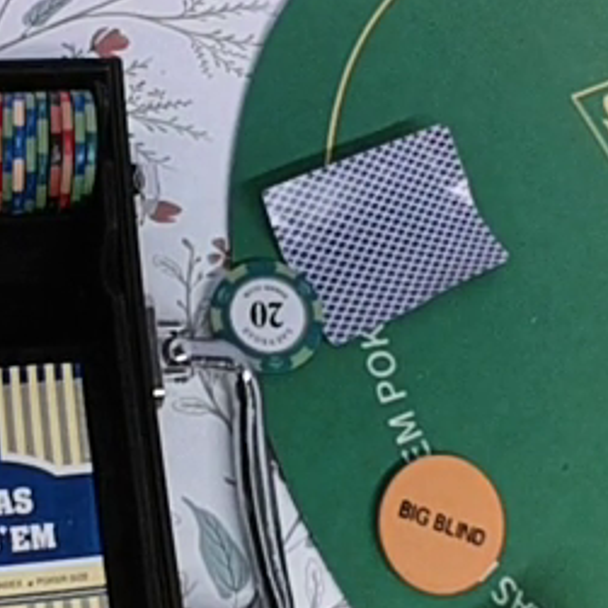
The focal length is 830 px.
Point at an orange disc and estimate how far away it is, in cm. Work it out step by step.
Position in the image: (442, 509)
Edges: (440, 456), (440, 594)
Size in the image = 594 - 456 = 138 px
Real size ≈ 4.9 cm
Depth = focal length × real size / size in the image = 830 × 4.9 / 138 = 29.5 cm
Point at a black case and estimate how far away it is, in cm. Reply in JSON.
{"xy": [49, 284], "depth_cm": 25.1}
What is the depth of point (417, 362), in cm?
29.7
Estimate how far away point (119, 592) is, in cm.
22.3
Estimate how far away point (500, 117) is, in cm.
34.3
